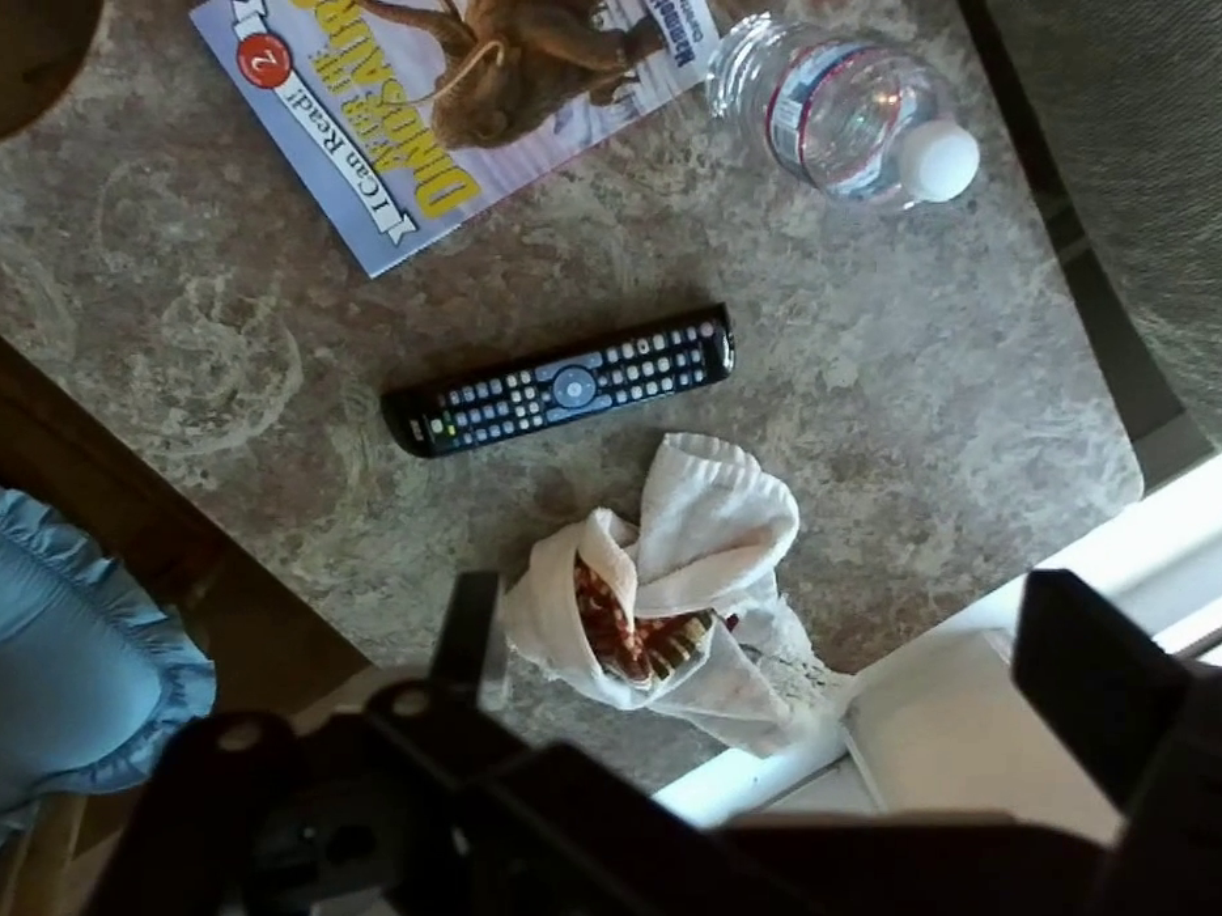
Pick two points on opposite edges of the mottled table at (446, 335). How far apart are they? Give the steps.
Real size ≈ 65.8 cm
Edges: (3, 335), (1082, 335)
Apparent size = 1082 - 3 = 1079 px
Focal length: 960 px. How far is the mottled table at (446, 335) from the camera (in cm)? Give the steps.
Distance = focal length × real size / apparent size = 960 × 65.8 / 1079 = 58.5 cm
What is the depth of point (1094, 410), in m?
0.677
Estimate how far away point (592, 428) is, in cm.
61.9
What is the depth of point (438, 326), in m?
0.564
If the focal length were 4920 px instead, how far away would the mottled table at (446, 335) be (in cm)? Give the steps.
Distance = focal length × real size / apparent size = 4920 × 65.8 / 1079 = 300.0 cm
